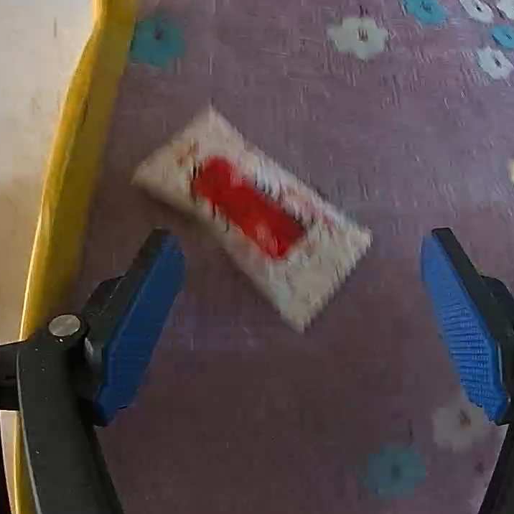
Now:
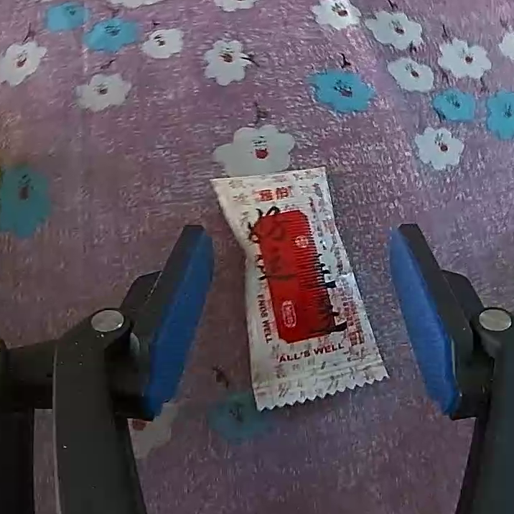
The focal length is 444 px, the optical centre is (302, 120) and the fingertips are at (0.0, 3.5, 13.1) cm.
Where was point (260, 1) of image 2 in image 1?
out of view
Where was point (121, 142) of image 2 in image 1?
[250, 12]
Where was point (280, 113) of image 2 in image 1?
[378, 13]
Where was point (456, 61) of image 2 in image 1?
[510, 7]
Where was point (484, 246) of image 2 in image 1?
out of view
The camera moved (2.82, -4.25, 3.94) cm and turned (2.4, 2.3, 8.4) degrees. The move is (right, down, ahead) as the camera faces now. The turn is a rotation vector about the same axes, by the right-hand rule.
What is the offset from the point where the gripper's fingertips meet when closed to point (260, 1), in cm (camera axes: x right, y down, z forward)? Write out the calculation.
Same point in image 1: out of view, so can't triangulate
Depth ≈ 19.0 cm
Right of the camera ≈ -1.8 cm
Down from the camera ≈ -5.3 cm
From the fingertips = (right, down, depth) − fingertips = (-1.8, -5.3, 19.0) − (0.0, 3.5, 13.1) = (-1.8, -8.8, 5.9) cm
Between the fingers? no
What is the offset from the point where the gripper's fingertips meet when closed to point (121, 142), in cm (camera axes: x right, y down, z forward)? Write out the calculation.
Same point in image 1: (250, 12)
Lens distortion: significant, but it mostly cancels in the depth
Without the rotation = (250, 12) rotated by (-2.4, -2.3, -8.4) degrees = (219, 41)
Disparity in y = 41 − 142 = -101 px
Pixels from centre = 41 − 120 = -79 px
Depth = (focal length × move down − pixels from centre × move ahead) / disparity = (444 × (-4.25) − (-79) × 3.94) / (-101) = (-1887 − (-311.26)) / (-101) = -1575.74 / (-101) = 15.6 cm
Right of the camera ≈ -6.7 cm
Down from the camera ≈ 0.8 cm
From the fingertips = (right, down, depth) − fingertips = (-6.7, 0.8, 15.6) − (0.0, 3.5, 13.1) = (-6.7, -2.7, 2.5) cm
Between the fingers? no
